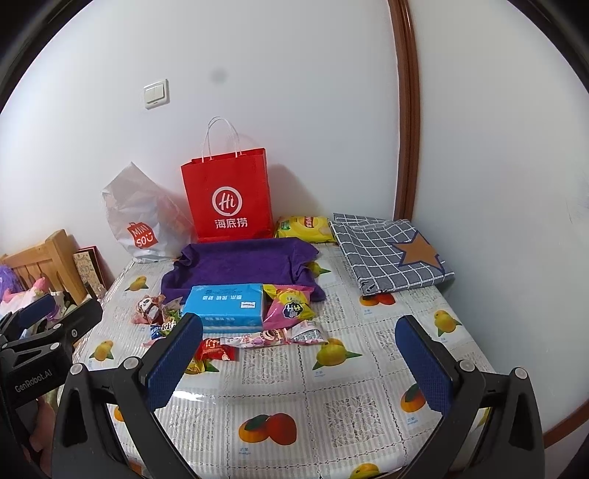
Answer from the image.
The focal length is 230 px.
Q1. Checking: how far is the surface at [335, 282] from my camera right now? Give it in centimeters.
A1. 52.0 centimeters.

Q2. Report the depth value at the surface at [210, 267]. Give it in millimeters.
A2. 587 millimeters.

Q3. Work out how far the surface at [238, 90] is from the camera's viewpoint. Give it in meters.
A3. 0.531 meters.

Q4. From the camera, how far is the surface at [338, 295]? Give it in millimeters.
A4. 485 millimeters.

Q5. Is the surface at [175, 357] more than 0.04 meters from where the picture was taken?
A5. Yes.

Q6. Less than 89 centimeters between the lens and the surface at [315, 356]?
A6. Yes.

